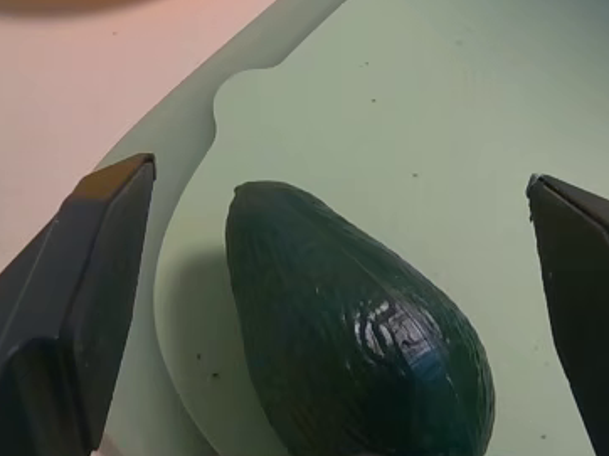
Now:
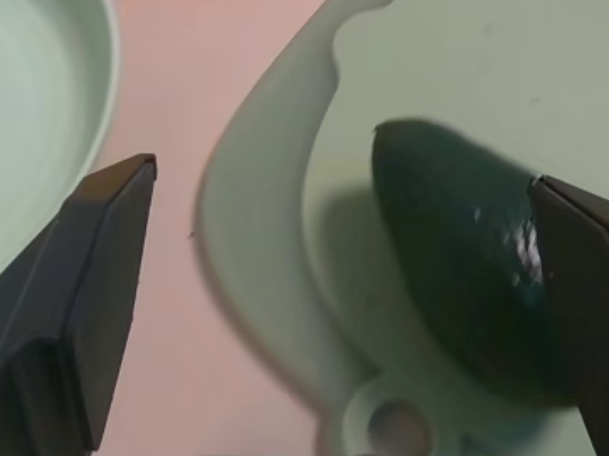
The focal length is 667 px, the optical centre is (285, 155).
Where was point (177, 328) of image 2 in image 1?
hidden
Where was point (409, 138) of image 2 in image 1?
[267, 201]
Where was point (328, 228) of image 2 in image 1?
[183, 291]
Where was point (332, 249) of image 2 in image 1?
[183, 315]
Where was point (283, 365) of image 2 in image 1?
[112, 441]
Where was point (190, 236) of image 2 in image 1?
hidden
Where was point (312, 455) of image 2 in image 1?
out of view
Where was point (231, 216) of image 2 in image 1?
hidden
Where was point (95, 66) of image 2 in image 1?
out of view
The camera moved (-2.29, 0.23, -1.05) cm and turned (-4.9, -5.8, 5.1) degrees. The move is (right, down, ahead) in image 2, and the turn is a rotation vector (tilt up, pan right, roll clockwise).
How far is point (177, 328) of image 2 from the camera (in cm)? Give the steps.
Same point in image 1: hidden, so can't triangulate
Depth: about 22.4 cm
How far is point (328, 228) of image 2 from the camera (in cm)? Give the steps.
Same point in image 1: (183, 291)
Lens distortion: small
With the camera's turn undone = (183, 291) rotated by (4.9, 5.8, -5.1) degrees = (262, 237)
Parallax in x = 262 - 328 = -66 px
Pixels from centre = 262 - 285 = -23 px
Depth = (focal length * move right - pixels from centre * move ahead) / parallax = (667 * (-2.29) - (-23) * (-1.05)) / (-66) = (-1527.43 - 24.15) / (-66) = -1551.58 / (-66) = 23.5 cm
